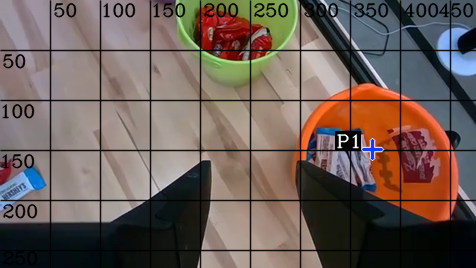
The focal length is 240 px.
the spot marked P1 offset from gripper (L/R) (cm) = right 17.9
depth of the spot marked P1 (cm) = 33.9
